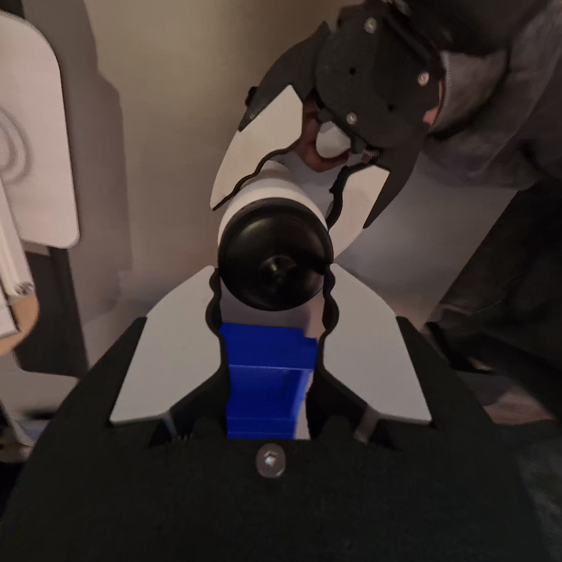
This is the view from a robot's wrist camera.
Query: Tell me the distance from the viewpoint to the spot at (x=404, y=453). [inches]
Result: Around 2.1 inches.
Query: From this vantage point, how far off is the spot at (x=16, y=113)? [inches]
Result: Around 10.2 inches.
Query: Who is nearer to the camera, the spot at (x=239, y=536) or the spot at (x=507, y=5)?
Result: The spot at (x=239, y=536).
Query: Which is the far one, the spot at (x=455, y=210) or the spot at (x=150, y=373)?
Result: The spot at (x=455, y=210).
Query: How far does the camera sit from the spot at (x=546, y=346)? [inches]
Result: Around 14.3 inches.
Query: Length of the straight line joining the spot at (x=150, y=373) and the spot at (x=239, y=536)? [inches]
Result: Around 1.8 inches.
